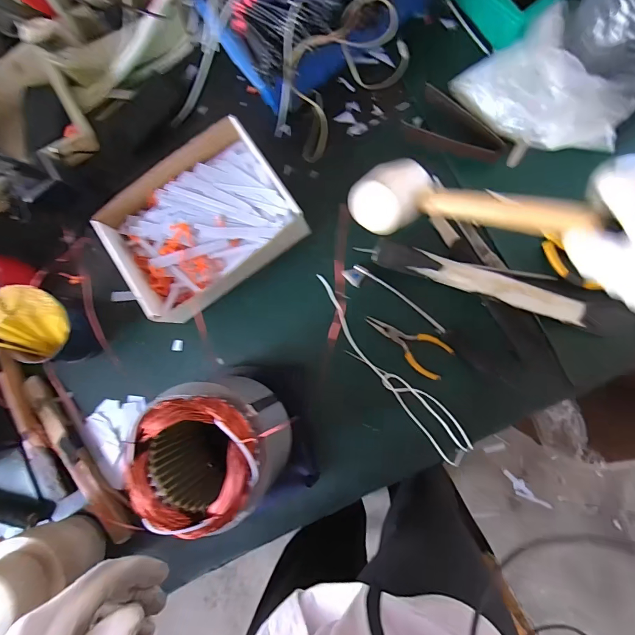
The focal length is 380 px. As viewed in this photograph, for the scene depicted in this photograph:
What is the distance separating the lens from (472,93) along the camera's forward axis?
51.4 cm

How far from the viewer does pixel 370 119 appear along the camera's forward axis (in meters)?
0.565

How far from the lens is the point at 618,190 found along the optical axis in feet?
0.774

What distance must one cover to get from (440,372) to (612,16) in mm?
444

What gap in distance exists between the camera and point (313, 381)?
52.8 centimetres

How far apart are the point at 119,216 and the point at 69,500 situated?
0.445 m

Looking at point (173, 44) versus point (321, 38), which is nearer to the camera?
point (321, 38)

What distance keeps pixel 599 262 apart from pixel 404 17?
20.78 inches

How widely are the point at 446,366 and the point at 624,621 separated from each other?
50.92 inches

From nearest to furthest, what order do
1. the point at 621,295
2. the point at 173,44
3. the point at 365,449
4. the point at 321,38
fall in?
1. the point at 621,295
2. the point at 321,38
3. the point at 365,449
4. the point at 173,44

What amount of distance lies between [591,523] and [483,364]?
1052mm

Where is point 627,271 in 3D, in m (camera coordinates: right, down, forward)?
(0.185, -0.027, 0.226)

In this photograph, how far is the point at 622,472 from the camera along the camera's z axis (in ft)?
3.835

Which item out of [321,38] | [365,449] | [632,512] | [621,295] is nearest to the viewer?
[621,295]

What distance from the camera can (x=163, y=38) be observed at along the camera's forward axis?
1.876 feet

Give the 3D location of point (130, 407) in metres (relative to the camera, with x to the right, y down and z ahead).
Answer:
(-0.287, 0.139, 0.581)

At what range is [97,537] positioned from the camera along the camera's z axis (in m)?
0.548

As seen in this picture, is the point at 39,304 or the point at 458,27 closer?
the point at 39,304

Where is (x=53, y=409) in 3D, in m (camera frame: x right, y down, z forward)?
(-0.397, 0.138, 0.570)

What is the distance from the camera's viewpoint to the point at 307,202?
580mm

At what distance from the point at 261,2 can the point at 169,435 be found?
54.0cm

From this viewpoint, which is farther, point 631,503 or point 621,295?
point 631,503

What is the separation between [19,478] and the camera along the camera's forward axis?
0.576 m
